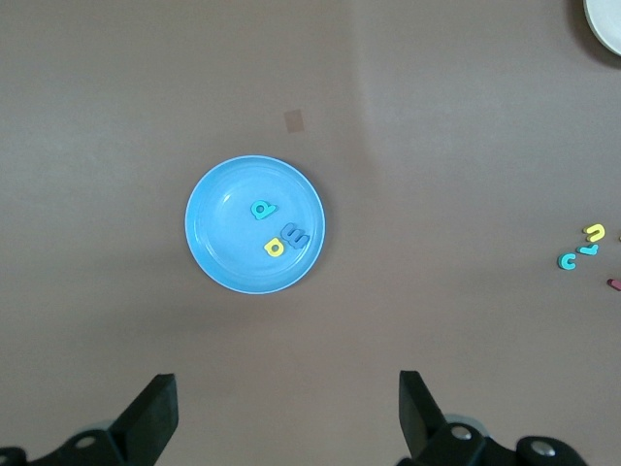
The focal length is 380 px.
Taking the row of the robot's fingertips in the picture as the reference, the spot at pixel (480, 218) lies above it.
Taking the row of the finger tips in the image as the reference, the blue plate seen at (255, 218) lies above it.
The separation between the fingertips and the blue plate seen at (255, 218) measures 40.5 cm.
